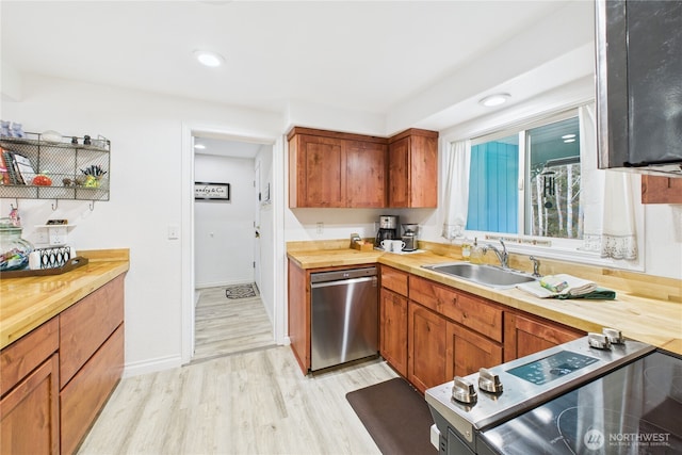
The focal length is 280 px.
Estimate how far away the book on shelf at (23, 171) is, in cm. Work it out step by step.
Edge pixels: (18, 154), (28, 185)
Physical size ≈ 22.3 cm
Size in pixels = √((28 − 18)² + (185 − 154)²) = 33 px
Distance from the camera = focal length × physical size / size in pixels = 280 × 22.3 / 33 = 189.2 cm
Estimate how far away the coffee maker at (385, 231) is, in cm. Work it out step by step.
Edge pixels: (380, 215), (380, 246)
Physical size ≈ 35.3 cm
Size in pixels = 246 − 215 = 31 px
Distance from the camera = focal length × physical size / size in pixels = 280 × 35.3 / 31 = 318.8 cm
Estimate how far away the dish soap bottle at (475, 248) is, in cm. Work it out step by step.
Edge pixels: (476, 237), (474, 263)
Physical size ≈ 22.2 cm
Size in pixels = √((476 − 474)² + (263 − 237)²) = 26 px
Distance from the camera = focal length × physical size / size in pixels = 280 × 22.2 / 26 = 239.1 cm
